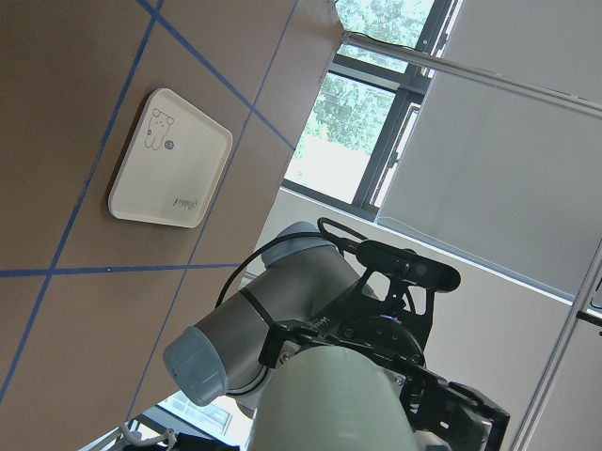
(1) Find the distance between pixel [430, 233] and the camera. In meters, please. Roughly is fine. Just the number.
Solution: 2.4
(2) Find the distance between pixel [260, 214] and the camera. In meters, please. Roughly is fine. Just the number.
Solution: 1.3
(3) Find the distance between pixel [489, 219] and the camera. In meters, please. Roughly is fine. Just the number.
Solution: 2.3
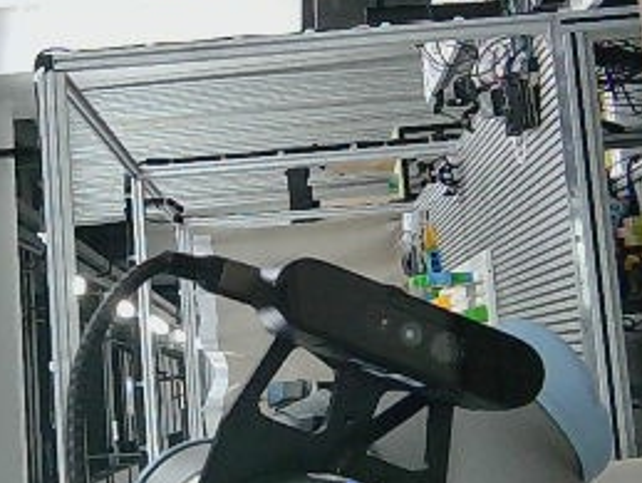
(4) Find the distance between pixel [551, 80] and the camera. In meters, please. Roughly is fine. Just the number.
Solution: 2.1
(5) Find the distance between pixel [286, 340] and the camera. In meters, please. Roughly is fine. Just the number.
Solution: 0.3
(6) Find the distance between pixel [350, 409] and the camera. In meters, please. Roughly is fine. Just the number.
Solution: 0.3
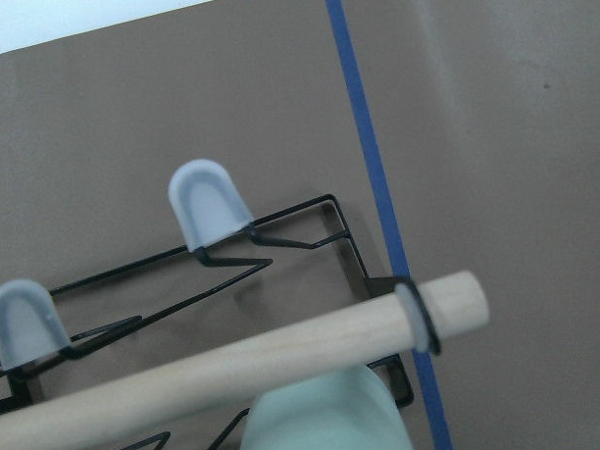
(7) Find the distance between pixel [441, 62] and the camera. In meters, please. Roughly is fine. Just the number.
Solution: 0.3
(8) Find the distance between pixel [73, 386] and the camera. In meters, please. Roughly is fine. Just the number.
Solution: 0.3
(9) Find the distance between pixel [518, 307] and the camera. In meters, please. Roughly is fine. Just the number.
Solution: 0.3
